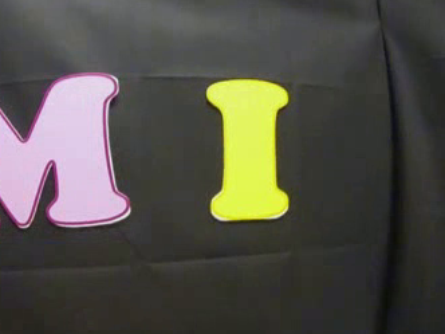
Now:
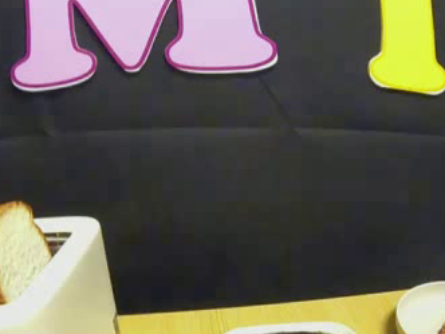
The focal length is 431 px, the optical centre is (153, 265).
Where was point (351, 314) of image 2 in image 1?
out of view
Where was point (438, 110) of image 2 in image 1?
[280, 230]
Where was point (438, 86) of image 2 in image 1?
[278, 210]
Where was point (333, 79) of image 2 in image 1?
[178, 220]
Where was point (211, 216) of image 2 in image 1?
[87, 330]
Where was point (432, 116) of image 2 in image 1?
[273, 236]
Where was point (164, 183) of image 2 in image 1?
[50, 306]
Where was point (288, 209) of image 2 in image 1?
[147, 322]
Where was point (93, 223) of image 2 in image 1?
out of view
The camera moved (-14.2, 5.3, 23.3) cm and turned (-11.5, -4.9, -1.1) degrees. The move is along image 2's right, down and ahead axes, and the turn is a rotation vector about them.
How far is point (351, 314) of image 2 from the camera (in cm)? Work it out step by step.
In image 1: out of view, so can't triangulate
Depth by eye ≈ 50.2 cm
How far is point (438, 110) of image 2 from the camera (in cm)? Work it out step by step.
In image 1: (280, 230)
Lens distortion: too large to triangulate
Depth by eye ≈ 55.7 cm
